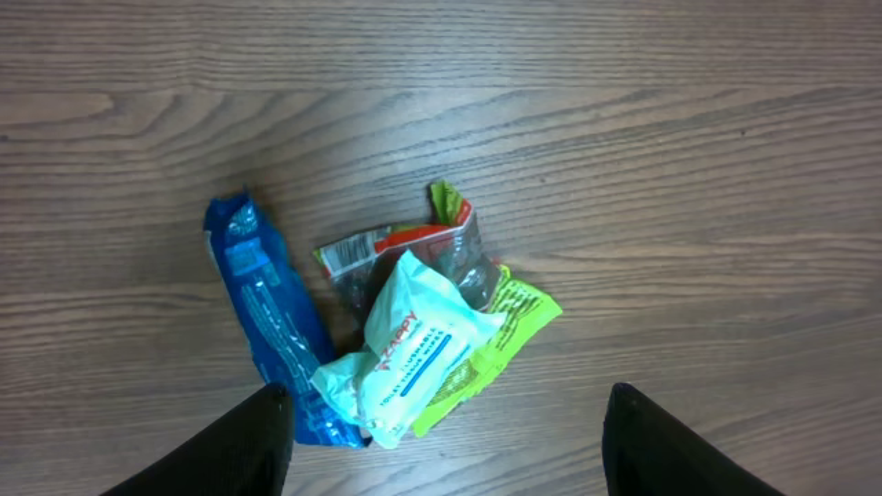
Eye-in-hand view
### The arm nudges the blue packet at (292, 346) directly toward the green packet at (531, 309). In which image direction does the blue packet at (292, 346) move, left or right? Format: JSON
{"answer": "right"}

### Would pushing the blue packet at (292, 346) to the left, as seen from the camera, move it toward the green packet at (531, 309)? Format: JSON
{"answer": "no"}

